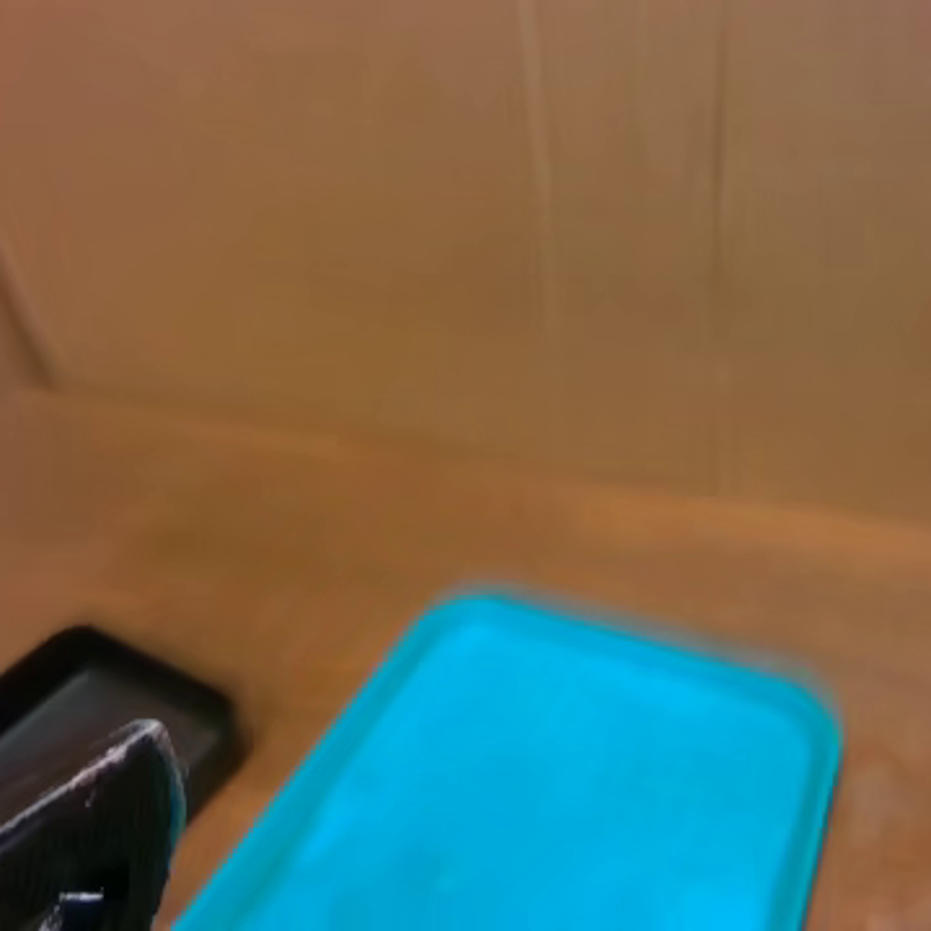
**What left-right and up-down translation of the end effector aligns it with the turquoise tray at (565,777), leaving depth alone?**
Left 0.4 inches, down 12.3 inches

**Estimate how much forward motion is left before the fingertips draw level with the turquoise tray at (565,777).**
12.3 inches

